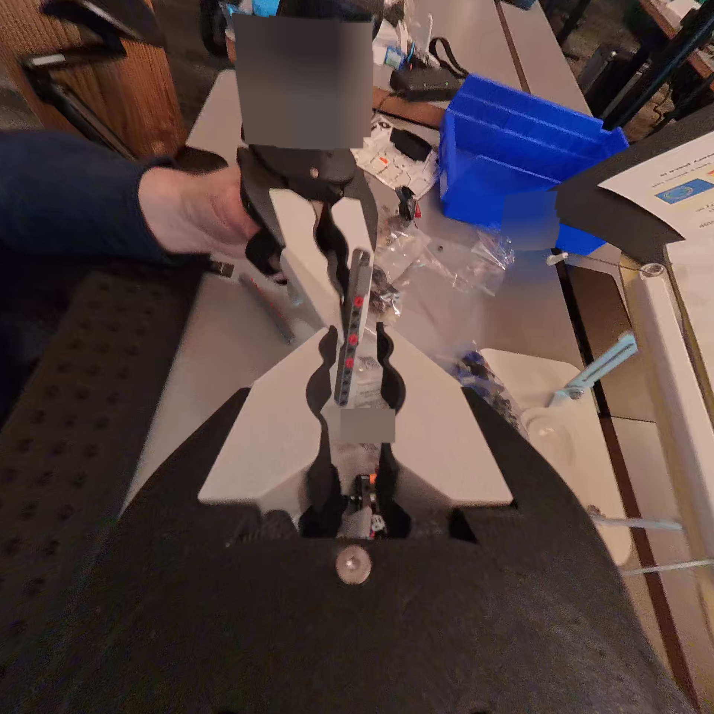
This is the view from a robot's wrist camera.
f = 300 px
**What's the depth to the spot at (42,144)?**
Approx. 10 in.

**does the spot at (378,299) exceed 21 in in distance from the camera
Yes or no?**
No.

**At what distance from the camera does the spot at (501,15) appear?**
Approx. 32 in.

